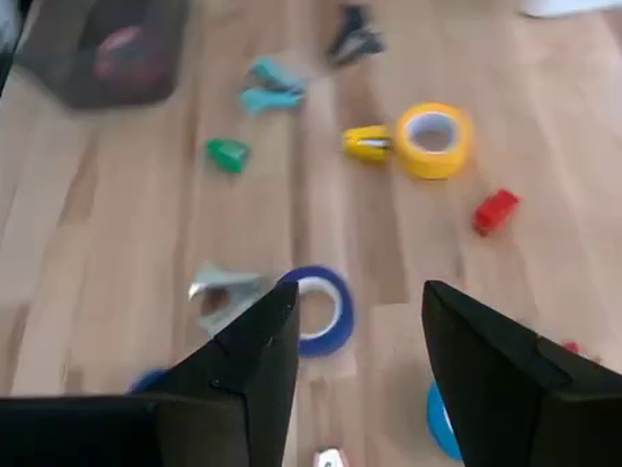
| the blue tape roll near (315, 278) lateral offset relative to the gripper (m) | 0.02 left |
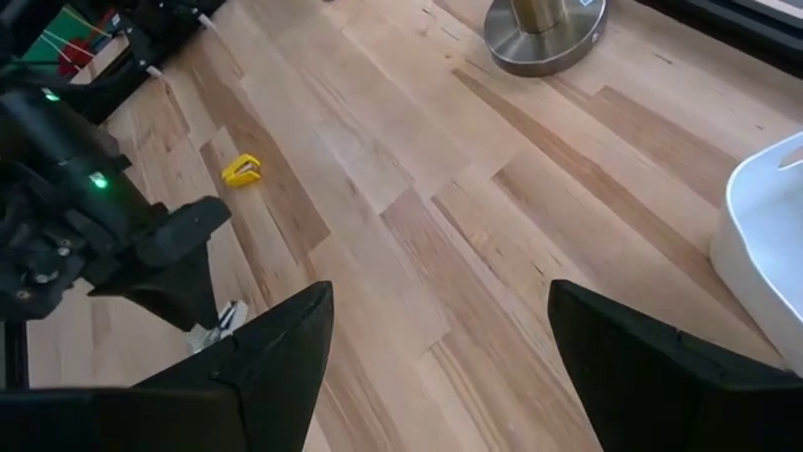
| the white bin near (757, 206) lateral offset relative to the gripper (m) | 0.19 right |
